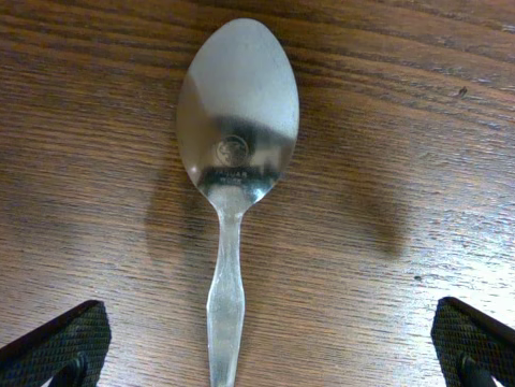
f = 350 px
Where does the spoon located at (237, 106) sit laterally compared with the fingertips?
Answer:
0.7 centimeters to the left
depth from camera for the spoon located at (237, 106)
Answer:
7.8 centimeters
